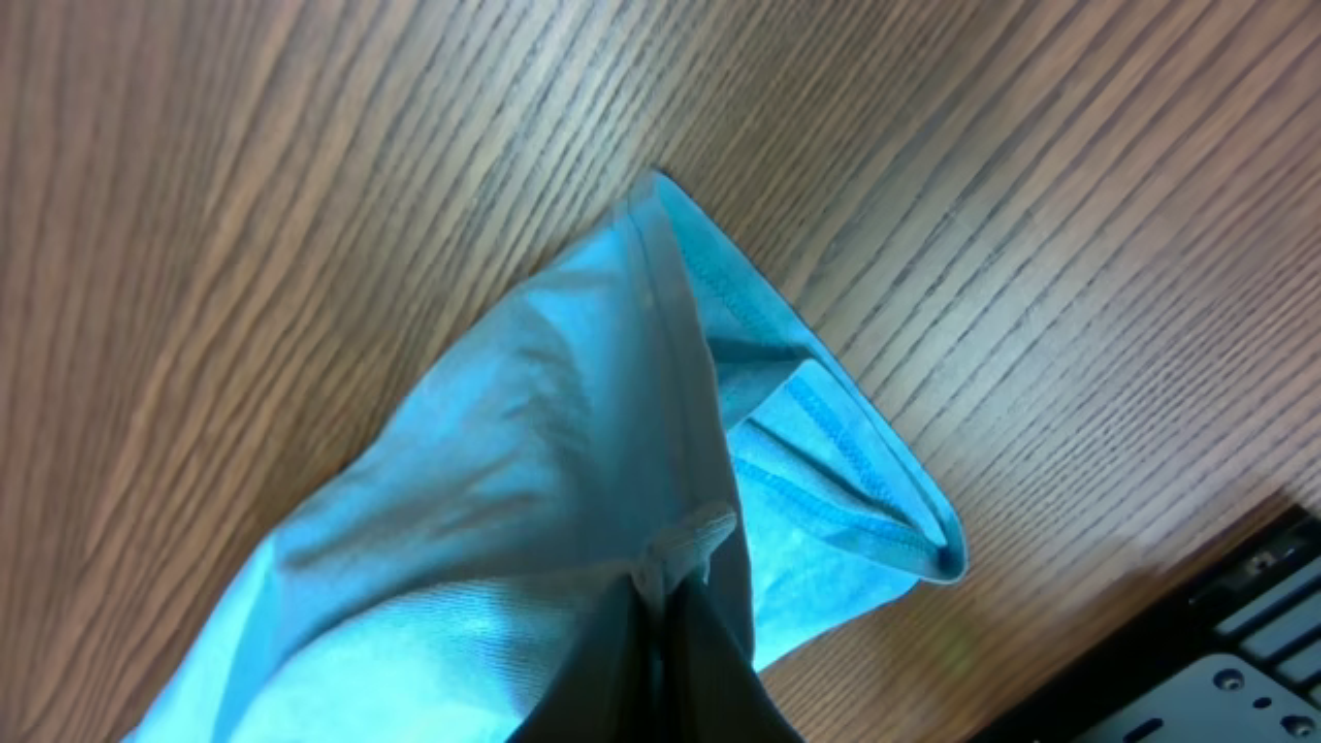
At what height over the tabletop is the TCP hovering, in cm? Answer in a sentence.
The tool tip's height over the tabletop is 14 cm.
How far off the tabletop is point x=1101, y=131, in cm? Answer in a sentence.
Measured up from the tabletop, point x=1101, y=131 is at 0 cm.
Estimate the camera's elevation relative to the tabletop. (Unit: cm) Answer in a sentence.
The camera is 21 cm above the tabletop.
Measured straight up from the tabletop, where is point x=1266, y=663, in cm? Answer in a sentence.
Point x=1266, y=663 is 2 cm above the tabletop.
